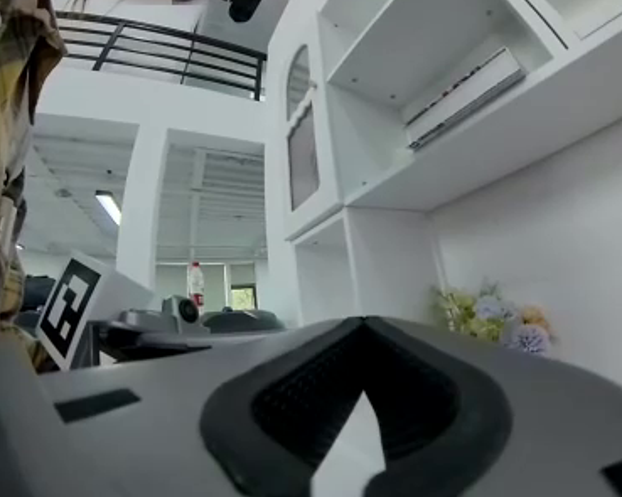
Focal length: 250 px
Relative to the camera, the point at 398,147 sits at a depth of 22 in.
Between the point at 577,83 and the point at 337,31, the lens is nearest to the point at 577,83.
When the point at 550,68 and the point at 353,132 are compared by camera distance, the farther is the point at 353,132.
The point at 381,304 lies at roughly 18 in from the camera.
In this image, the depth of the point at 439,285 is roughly 21 in.
